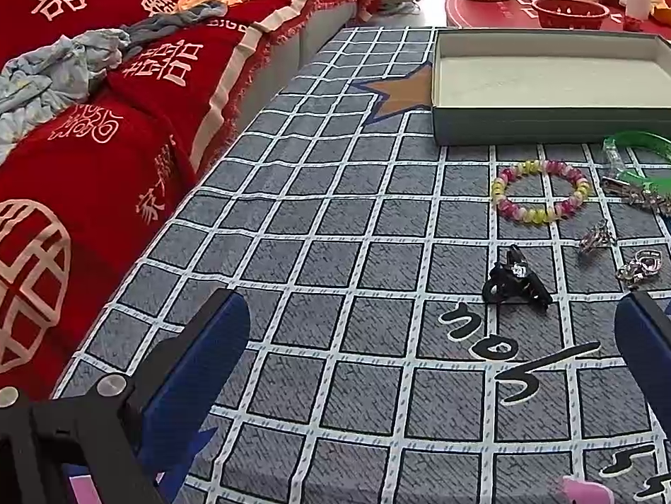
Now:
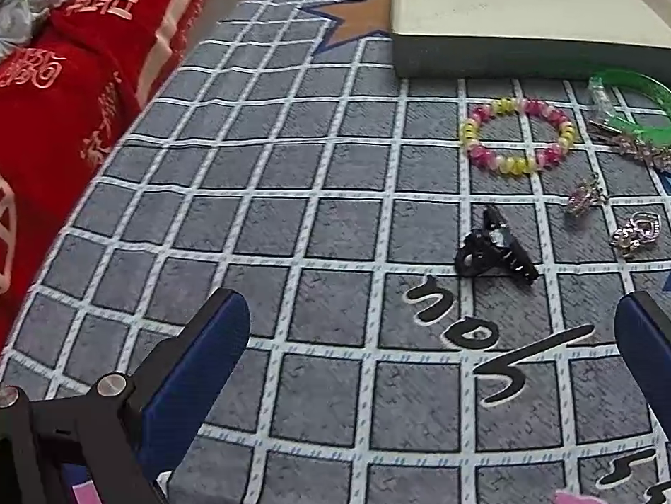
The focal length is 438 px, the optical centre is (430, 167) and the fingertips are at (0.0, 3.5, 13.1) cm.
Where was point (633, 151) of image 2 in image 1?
[641, 201]
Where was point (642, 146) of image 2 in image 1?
[649, 196]
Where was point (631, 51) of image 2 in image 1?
[643, 113]
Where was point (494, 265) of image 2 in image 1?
[516, 293]
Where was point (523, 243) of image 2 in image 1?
[540, 277]
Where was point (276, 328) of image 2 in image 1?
[331, 342]
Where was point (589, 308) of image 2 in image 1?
[597, 328]
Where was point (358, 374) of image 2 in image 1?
[398, 378]
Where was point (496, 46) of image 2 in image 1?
[523, 115]
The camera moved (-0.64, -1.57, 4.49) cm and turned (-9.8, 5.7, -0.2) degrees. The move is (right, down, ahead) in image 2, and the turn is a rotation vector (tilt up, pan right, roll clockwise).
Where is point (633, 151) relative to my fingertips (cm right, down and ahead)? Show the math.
Match in image 1: (641, 201)
Lens distortion: too large to triangulate
Depth ≈ 25.1 cm
Right of the camera ≈ 12.6 cm
Down from the camera ≈ -1.0 cm
From the fingertips = (right, down, depth) − fingertips = (12.6, -1.0, 25.1) − (0.0, 3.5, 13.1) = (12.6, -4.5, 12.0) cm
Would the fingertips close on that exact spot? no
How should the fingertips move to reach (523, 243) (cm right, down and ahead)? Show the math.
Match in image 1: (540, 277)
Lens distortion: too large to triangulate
Depth ≈ 20.6 cm
Right of the camera ≈ 4.5 cm
Down from the camera ≈ 3.7 cm
From the fingertips = (right, down, depth) − fingertips = (4.5, 3.7, 20.6) − (0.0, 3.5, 13.1) = (4.5, 0.2, 7.5) cm
Would the fingertips close on that exact spot? no
